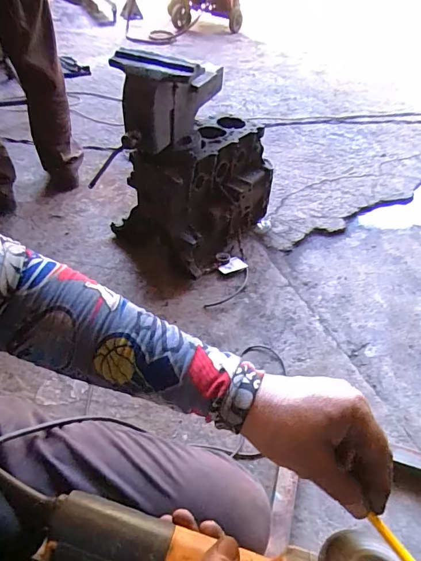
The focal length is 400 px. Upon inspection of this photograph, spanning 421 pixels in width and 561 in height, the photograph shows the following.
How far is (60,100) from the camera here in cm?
138.5

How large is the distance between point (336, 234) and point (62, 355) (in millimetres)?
1307

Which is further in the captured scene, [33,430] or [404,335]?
[404,335]

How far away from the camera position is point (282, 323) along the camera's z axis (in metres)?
1.11

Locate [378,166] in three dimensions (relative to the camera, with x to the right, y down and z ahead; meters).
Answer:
(0.781, -0.532, 1.879)

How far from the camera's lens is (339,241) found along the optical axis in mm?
1449

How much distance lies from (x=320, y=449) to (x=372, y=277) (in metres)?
1.14

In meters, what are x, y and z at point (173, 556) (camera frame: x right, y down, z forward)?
(-0.026, 0.198, 0.290)

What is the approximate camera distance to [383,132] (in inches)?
84.65

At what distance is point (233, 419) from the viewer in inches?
11.36

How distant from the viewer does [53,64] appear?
1.31m

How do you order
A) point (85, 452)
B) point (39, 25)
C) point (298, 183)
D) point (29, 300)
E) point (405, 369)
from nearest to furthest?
1. point (29, 300)
2. point (85, 452)
3. point (405, 369)
4. point (39, 25)
5. point (298, 183)

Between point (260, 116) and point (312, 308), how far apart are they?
1.46 m

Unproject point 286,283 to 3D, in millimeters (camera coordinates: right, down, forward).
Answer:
(236, 8, 1249)

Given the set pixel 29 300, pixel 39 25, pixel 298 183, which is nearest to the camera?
pixel 29 300

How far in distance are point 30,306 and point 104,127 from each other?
2.02 meters

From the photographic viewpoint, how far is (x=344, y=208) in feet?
5.21

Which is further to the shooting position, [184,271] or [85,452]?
[184,271]

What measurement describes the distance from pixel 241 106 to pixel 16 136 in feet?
4.15

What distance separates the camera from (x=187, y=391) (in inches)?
11.78

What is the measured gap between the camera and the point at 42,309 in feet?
1.03

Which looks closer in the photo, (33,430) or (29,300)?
(29,300)

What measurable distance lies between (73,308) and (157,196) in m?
0.87
